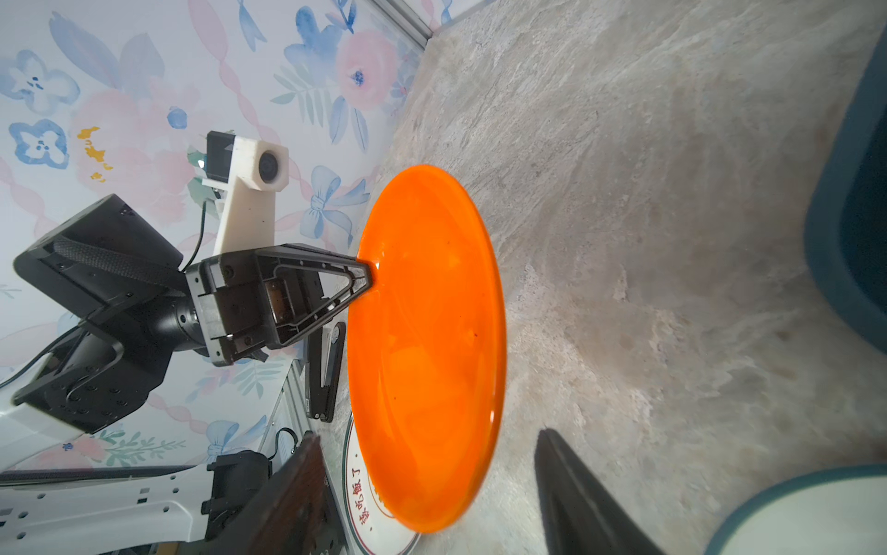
Input: How far are the tips of the gripper jaws from the orange plate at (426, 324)?
a. 6.8 centimetres
b. 3.1 centimetres
Output: a. 6.8 centimetres
